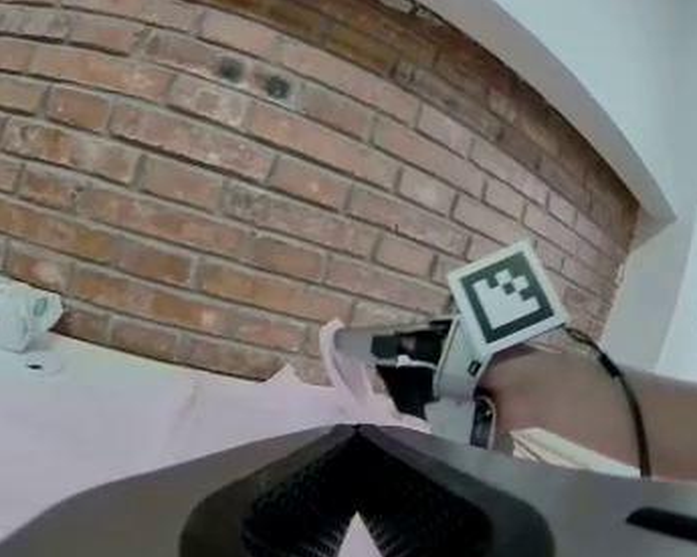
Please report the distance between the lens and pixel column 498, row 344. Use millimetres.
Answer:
Approximately 175 mm.
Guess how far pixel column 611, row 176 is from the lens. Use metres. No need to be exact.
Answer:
Roughly 0.66 m.
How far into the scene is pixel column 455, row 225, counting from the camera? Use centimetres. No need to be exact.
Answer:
Around 52 cm.
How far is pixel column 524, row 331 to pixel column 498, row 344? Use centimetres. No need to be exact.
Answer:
Just about 2 cm.
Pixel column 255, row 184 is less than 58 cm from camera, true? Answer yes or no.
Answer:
yes
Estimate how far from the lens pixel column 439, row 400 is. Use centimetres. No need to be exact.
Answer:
20 cm.
